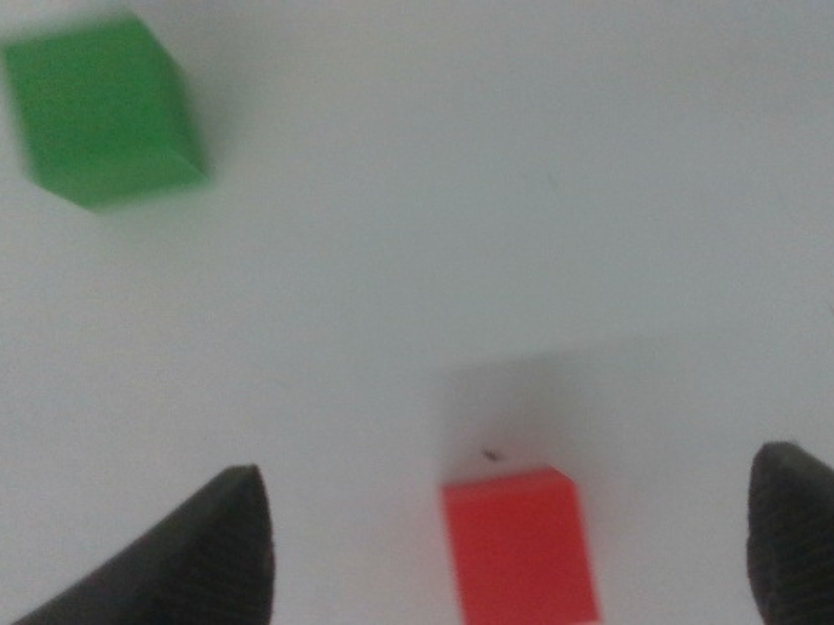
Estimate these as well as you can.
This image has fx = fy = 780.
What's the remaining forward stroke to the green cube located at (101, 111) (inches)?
The green cube located at (101, 111): 7.4 in.

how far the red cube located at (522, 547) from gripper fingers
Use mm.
It measures 150 mm.

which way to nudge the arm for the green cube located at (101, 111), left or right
Hmm, left.

